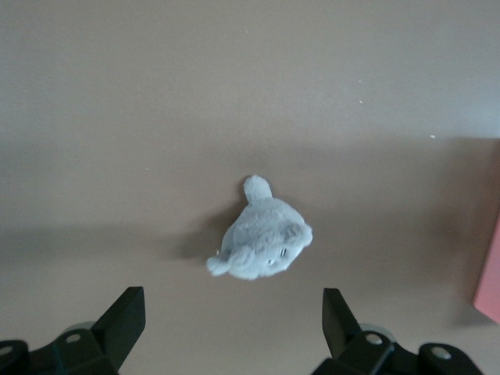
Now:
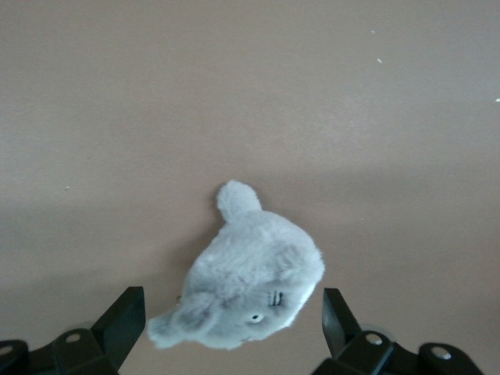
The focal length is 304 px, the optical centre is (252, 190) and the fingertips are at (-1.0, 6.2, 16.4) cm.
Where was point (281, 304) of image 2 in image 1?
[285, 255]
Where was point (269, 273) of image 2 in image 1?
[281, 237]
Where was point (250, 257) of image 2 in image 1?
[271, 227]
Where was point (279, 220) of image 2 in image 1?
[286, 206]
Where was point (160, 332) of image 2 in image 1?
[216, 265]
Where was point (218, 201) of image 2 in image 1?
[245, 188]
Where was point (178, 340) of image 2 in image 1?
[224, 271]
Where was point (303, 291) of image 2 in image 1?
[298, 249]
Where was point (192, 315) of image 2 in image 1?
[240, 257]
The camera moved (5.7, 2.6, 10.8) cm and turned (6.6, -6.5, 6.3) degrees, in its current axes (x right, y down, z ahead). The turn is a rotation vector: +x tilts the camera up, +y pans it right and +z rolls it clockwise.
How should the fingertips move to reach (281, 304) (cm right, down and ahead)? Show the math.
Same point in image 1: (285, 255)
Lens distortion: small
Corrected for the turn = (285, 255) rotated by (-6.6, 6.5, -6.3) degrees = (331, 288)
Disparity in x = 331 − 281 = 50 px
Pixels from centre = 331 − 252 = 79 px
Depth = (focal length × move right − pixels from centre × move ahead) ÷ disparity = (304 × 5.7 − 79 × 10.8) ÷ 50 = (1732.8 − 853.2) ÷ 50 = 879.6 ÷ 50 = 17.6 cm
Right of the camera = (x − centre x) × depth ÷ focal length = (281 − 252) × 17.6 ÷ 304 = 1.7 cm
Down from the camera = (y − centre y) × depth ÷ focal length = (304 − 190) × 17.6 ÷ 304 = 6.6 cm
From the fingertips = (right, down, depth) − fingertips = (1.7, 6.6, 17.6) − (-1.0, 6.2, 16.4) = (2.7, 0.4, 1.2) cm
Between the fingers? maybe
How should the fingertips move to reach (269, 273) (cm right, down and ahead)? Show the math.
Same point in image 1: (281, 237)
Lens distortion: small
Corrected for the turn = (281, 237) rotated by (-6.6, 6.5, -6.3) degrees = (325, 269)
Disparity in x = 325 − 269 = 56 px
Pixels from centre = 325 − 252 = 73 px
Depth = (focal length × move right − pixels from centre × move ahead) ÷ disparity = (304 × 5.7 − 73 × 10.8) ÷ 56 = (1732.8 − 788.4) ÷ 56 = 944.4 ÷ 56 = 16.9 cm
Right of the camera = (x − centre x) × depth ÷ focal length = (269 − 252) × 16.9 ÷ 304 = 0.9 cm
Down from the camera = (y − centre y) × depth ÷ focal length = (273 − 190) × 16.9 ÷ 304 = 4.6 cm
From the fingertips = (right, down, depth) − fingertips = (0.9, 4.6, 16.9) − (-1.0, 6.2, 16.4) = (1.9, -1.6, 0.5) cm
Between the fingers? maybe
